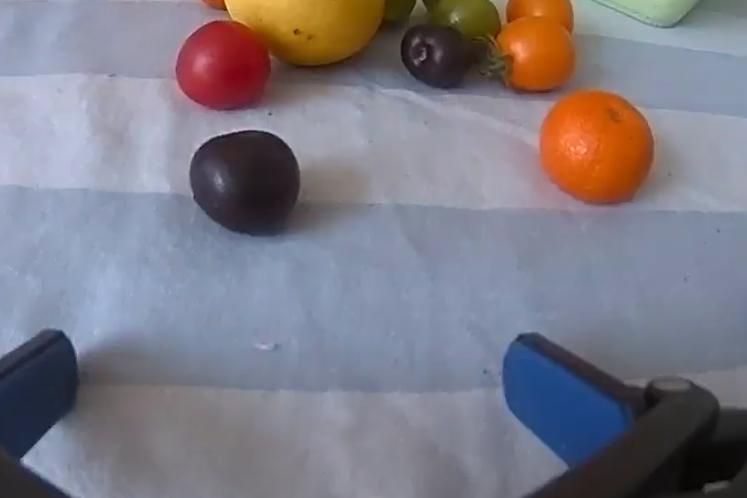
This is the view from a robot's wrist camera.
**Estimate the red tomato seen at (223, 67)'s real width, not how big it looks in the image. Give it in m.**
0.030 meters.

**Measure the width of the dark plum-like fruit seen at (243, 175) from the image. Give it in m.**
0.028 meters.

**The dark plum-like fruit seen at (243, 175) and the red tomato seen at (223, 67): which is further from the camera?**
The red tomato.

